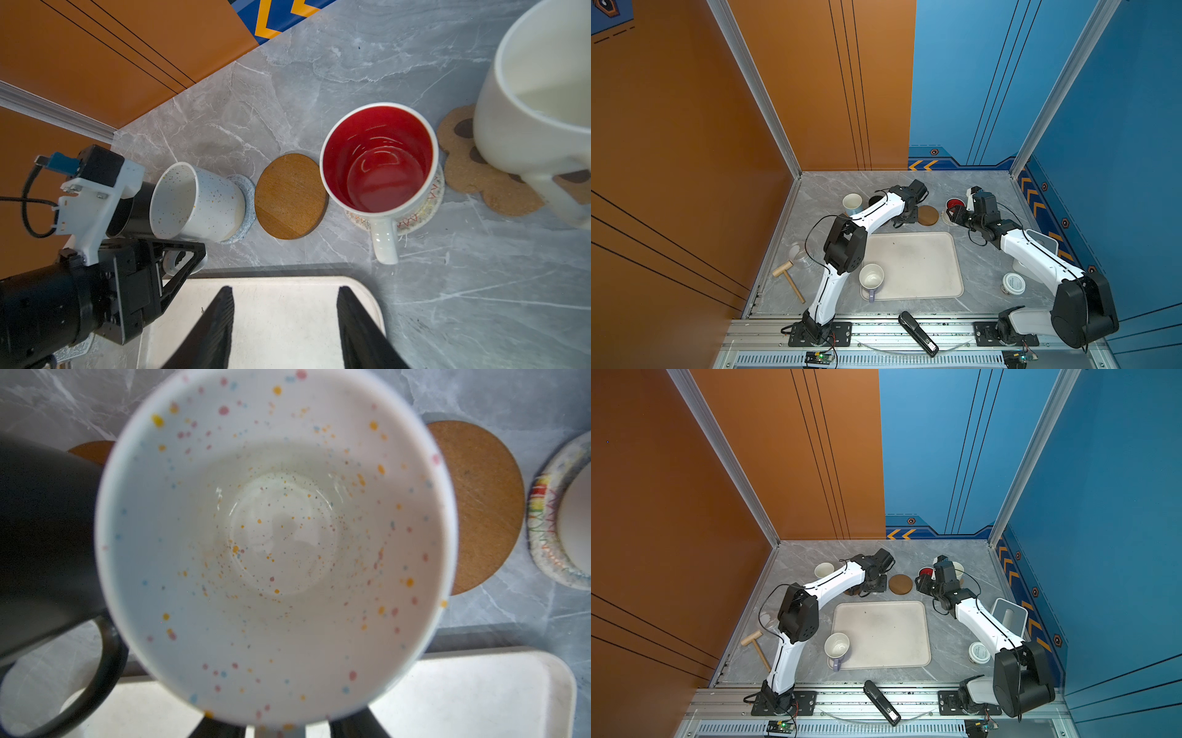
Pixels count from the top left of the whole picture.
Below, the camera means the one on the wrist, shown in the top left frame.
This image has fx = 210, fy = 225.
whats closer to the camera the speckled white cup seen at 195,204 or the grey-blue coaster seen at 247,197 speckled white cup
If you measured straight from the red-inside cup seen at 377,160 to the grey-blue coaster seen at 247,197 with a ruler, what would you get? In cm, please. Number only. 18.7
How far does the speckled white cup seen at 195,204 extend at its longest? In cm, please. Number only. 12.0
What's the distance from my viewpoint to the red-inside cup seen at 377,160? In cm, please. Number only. 22.5
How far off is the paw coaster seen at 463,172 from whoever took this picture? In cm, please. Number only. 19.3
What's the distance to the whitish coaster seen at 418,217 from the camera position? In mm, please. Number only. 201
